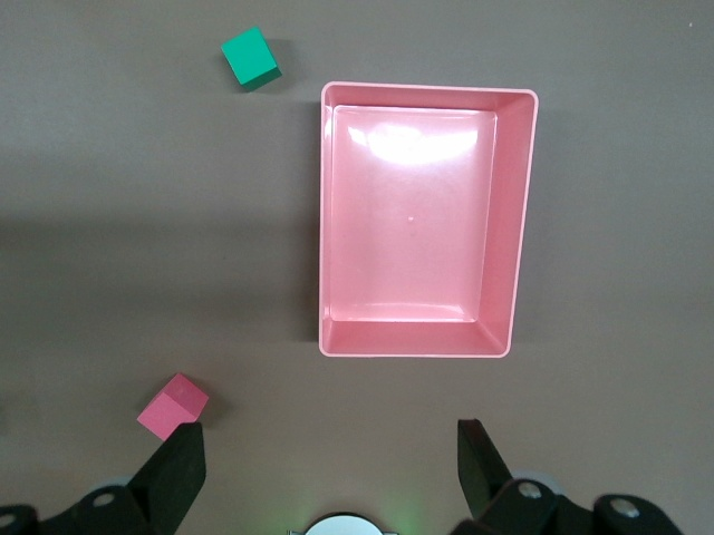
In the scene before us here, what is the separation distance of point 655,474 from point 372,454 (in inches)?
18.90

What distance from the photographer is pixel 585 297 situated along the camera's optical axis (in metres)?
0.639

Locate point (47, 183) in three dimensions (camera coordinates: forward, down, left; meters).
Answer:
(0.571, -0.115, 0.417)

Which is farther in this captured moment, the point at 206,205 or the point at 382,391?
the point at 382,391

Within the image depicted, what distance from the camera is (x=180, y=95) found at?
1.812 feet

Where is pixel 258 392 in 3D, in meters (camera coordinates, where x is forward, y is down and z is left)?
(0.656, 0.188, 0.154)

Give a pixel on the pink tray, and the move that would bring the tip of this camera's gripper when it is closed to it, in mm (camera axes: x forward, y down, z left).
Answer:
(515, 223), offset (359, -115, -201)

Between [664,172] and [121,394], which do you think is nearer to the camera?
[664,172]

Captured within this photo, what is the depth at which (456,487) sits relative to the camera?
0.710 meters

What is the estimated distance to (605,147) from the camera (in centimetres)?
58.8

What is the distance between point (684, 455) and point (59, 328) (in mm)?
1005

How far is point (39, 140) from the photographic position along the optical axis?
558 millimetres

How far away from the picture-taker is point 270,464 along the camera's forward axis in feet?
2.253

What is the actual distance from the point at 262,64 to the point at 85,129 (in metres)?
0.257

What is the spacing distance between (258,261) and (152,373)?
240mm

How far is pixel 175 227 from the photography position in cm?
59.2

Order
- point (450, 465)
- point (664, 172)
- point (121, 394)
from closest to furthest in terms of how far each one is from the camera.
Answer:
point (664, 172) → point (121, 394) → point (450, 465)

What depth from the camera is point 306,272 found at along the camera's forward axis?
2.015 feet
